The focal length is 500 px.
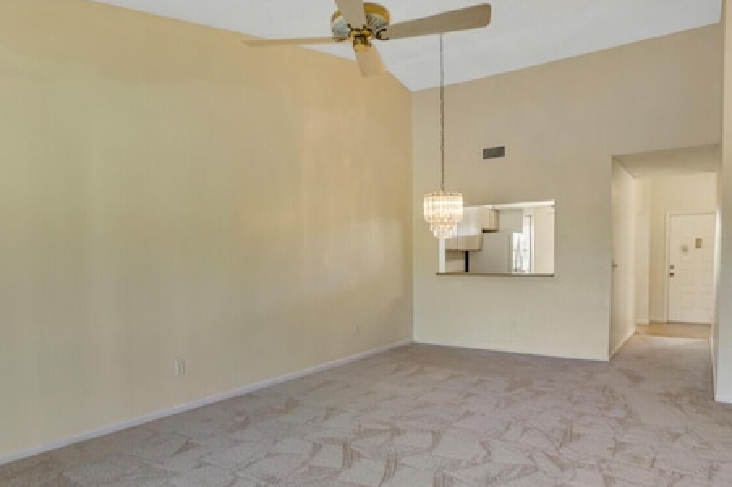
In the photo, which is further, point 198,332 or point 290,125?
point 290,125

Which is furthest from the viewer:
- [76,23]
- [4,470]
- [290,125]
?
[290,125]

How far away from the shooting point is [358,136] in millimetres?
6203

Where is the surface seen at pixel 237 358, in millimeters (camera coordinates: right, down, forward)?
(-1211, 1077, 4536)

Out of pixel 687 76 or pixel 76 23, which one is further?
pixel 687 76

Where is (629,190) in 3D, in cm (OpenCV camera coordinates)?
(364, -72, 751)

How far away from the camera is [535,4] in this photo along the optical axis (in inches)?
191

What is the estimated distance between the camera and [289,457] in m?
3.12

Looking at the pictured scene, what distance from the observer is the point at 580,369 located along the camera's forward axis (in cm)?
564

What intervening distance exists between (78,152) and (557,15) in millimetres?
4436

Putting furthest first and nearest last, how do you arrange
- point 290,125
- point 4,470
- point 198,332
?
point 290,125 > point 198,332 > point 4,470

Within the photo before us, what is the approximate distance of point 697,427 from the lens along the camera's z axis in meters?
3.82

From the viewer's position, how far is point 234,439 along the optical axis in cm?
341

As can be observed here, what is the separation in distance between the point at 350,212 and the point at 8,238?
3.65 meters

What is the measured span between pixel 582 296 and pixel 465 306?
56.3 inches

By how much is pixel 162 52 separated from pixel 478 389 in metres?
4.05

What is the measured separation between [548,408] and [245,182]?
10.8 feet

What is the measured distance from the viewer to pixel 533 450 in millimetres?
3308

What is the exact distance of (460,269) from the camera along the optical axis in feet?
23.7

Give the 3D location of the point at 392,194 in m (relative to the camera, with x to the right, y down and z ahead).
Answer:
(0.33, -0.63, 6.84)

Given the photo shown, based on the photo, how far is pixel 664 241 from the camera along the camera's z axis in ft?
30.9

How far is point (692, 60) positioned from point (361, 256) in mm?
3928
